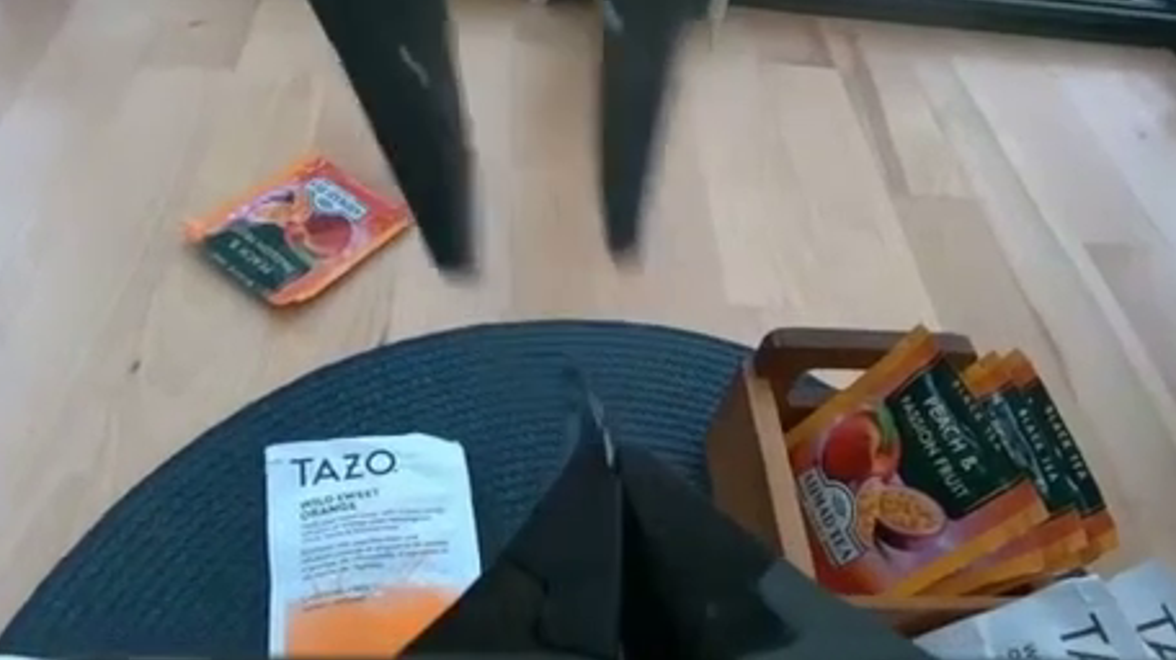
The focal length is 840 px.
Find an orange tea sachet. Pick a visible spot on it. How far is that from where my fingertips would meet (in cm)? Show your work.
Where the fingertips would meet: at (619, 498), depth: about 10.9 cm
Orange tea sachet: at (310, 223), depth: about 35.3 cm
Forward = object depth - fingertip depth = 35.3 - 10.9 = 24.4 cm
Right of the fingertips: about -10.6 cm
Down from the fingertips: about -7.5 cm
Distance = sqrt(forward^2 + right^2 + down^2) = sqrt(24.4^2 + (-10.6)^2 + (-7.5)^2) = 27.6 cm
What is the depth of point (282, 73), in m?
0.424
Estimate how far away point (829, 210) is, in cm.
40.4
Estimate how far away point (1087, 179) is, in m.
0.441
